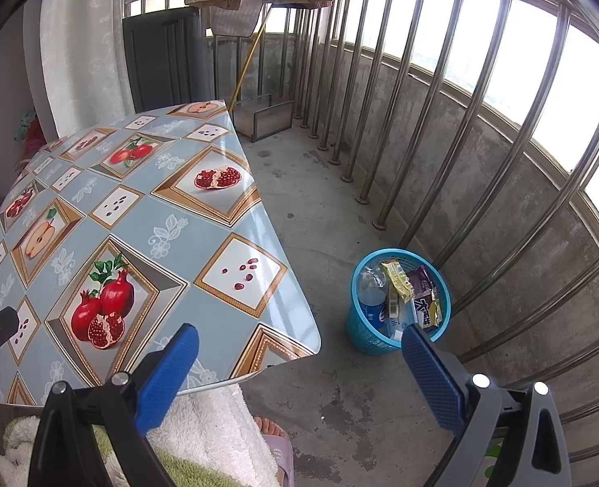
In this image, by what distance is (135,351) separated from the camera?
0.515 ft

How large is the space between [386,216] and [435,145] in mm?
330

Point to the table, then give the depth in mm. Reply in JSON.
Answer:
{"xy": [142, 236], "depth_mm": 233}

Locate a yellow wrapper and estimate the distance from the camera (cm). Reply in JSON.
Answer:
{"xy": [397, 278], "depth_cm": 50.5}

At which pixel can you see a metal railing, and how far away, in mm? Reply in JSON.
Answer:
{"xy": [465, 126], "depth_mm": 465}

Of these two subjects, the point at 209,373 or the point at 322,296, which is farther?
the point at 322,296

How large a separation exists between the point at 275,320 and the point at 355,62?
1.030 metres

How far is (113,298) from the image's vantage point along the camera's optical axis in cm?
18.4

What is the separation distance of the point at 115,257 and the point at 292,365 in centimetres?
51.8

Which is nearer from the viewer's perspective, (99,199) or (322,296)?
(99,199)

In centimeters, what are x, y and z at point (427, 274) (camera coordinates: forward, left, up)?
(56.1, -31.6, -7.3)

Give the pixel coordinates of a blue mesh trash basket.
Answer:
(362, 331)

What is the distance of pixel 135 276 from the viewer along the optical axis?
20.2cm

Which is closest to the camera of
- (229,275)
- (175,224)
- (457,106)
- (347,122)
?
(229,275)

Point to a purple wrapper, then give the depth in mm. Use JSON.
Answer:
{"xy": [421, 288], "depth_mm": 549}

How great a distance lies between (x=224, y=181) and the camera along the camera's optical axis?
0.983 feet

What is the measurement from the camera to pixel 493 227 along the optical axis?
0.571m

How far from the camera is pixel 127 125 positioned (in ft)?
1.380

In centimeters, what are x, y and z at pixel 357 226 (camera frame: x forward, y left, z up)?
(94.0, -22.3, 6.7)

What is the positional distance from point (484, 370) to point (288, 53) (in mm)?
1982

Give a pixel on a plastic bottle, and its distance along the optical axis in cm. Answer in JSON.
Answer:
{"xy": [371, 296], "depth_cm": 49.3}

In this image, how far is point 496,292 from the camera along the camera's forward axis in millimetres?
576

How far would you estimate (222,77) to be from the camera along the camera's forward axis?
4.445 ft
